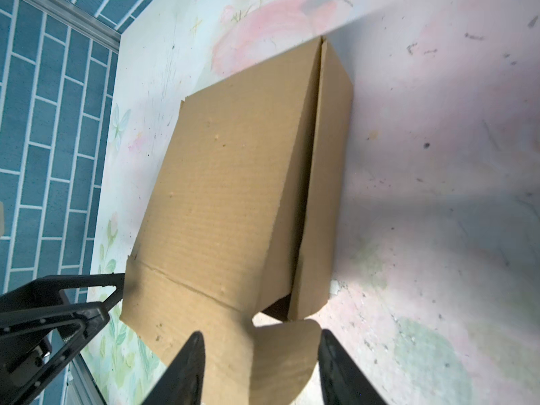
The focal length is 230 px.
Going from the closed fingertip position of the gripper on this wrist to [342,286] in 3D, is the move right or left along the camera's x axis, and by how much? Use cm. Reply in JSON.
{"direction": "right", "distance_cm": 5.8}

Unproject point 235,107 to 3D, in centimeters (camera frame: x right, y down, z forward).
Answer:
(-2.5, -6.4, 16.8)

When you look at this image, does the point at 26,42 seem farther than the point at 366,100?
Yes

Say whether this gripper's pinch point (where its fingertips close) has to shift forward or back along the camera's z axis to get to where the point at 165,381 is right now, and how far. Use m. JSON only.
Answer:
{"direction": "back", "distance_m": 0.027}

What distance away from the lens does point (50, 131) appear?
489mm

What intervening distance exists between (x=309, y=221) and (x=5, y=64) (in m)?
0.680

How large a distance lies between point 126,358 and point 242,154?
15.90 inches

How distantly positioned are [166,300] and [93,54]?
2.221 feet

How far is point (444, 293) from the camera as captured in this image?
0.438 feet

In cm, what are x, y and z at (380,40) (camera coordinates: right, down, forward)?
(7.9, -10.9, 17.4)

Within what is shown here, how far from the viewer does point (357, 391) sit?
63 mm

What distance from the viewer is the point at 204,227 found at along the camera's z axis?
144 mm

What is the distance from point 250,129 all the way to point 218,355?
0.123m

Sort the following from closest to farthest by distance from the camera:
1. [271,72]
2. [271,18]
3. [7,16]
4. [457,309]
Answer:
[457,309], [271,72], [271,18], [7,16]

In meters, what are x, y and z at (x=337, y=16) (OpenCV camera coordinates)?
(0.055, -0.143, 0.198)

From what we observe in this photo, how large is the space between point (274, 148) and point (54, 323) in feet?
0.568

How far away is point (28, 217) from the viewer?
46.2 cm

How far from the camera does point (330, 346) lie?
8.2 cm

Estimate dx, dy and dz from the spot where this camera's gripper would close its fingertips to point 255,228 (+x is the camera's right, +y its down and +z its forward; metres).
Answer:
(-0.001, -0.041, 0.027)

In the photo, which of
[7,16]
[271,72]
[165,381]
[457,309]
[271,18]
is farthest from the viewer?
[7,16]

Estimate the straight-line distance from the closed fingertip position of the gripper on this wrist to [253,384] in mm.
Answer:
23

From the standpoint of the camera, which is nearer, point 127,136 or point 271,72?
point 271,72

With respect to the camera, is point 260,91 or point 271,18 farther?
point 271,18

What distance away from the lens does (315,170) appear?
0.441 feet

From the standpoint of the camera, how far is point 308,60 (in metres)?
0.139

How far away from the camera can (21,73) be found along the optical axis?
452 millimetres

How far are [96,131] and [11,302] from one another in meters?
0.515
